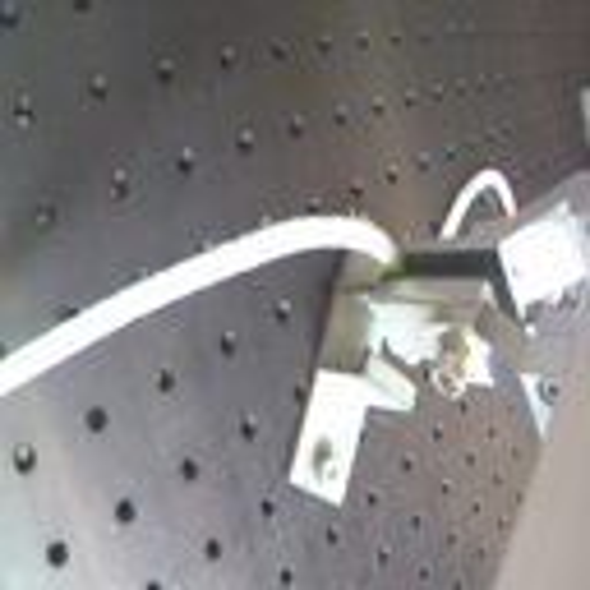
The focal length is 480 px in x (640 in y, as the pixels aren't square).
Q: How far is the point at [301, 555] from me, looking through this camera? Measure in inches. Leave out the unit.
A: 7
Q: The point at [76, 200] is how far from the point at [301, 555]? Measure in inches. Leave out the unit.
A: 5
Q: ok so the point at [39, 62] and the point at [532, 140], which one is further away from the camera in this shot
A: point at [532, 140]
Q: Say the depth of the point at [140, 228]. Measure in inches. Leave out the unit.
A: 6
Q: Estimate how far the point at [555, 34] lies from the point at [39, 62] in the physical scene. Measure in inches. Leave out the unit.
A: 15
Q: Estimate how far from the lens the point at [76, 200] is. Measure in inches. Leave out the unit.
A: 5
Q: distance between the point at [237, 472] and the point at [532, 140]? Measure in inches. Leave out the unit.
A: 10
